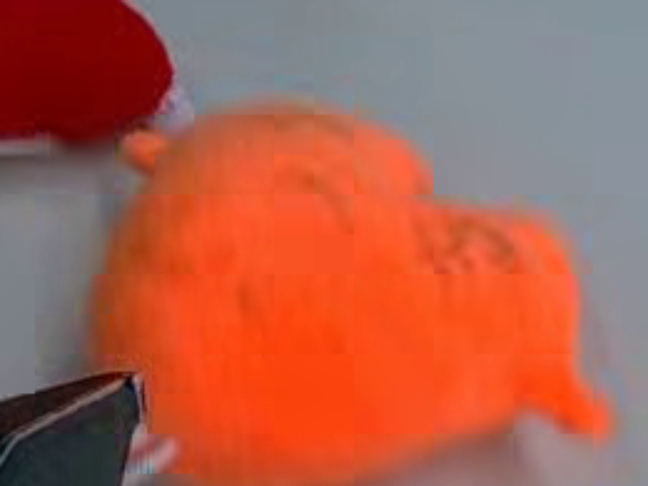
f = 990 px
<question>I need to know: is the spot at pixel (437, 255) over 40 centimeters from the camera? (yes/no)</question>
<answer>No.</answer>
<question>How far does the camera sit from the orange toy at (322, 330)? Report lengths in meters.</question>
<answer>0.159 meters.</answer>
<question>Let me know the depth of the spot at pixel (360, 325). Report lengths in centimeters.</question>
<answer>16.0 centimeters.</answer>
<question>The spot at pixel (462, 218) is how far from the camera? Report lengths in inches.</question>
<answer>7.3 inches.</answer>
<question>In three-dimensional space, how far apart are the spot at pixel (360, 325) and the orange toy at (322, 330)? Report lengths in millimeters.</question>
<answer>6 millimeters.</answer>
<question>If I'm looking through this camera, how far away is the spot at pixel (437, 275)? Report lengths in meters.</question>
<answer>0.169 meters.</answer>
